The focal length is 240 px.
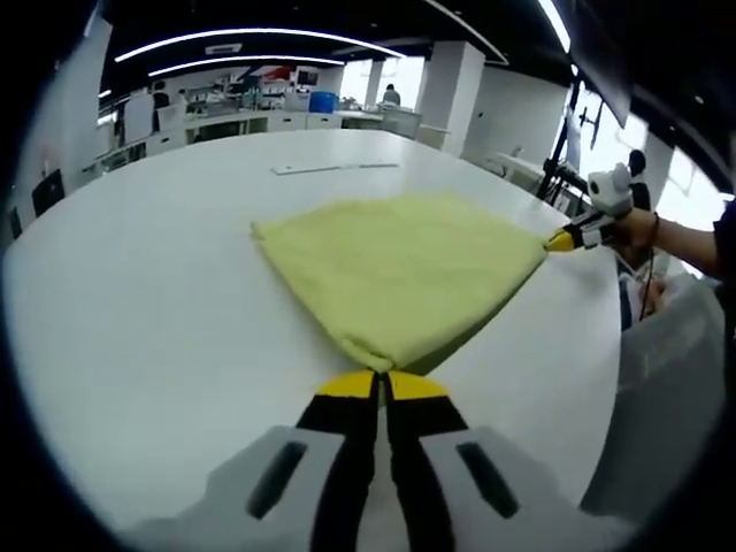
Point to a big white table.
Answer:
[138, 288]

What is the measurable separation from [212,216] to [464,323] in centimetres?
30.9

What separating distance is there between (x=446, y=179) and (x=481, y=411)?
1.701 feet

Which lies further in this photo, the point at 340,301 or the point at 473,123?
the point at 473,123

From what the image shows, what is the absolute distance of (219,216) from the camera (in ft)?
0.837

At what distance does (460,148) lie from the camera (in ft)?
13.281

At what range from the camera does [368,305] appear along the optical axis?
0.562ft

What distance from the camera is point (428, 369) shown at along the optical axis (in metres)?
0.143

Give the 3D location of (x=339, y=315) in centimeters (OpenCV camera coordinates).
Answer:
(-2.6, 3.0, 16.1)

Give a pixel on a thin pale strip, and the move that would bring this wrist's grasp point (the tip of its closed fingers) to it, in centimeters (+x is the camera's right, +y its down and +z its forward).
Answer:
[334,167], offset (-8.8, -26.2, 33.5)

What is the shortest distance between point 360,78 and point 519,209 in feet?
22.098

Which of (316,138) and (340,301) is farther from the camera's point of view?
(316,138)

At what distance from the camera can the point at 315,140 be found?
2.246ft

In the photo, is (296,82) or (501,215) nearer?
(501,215)

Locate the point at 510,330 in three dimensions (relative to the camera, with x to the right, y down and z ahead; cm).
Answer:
(11.5, 5.2, 18.6)

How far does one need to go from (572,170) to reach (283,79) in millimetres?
6500

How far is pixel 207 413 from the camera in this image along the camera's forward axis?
0.316 feet

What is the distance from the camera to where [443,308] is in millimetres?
179

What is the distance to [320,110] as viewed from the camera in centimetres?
215.8
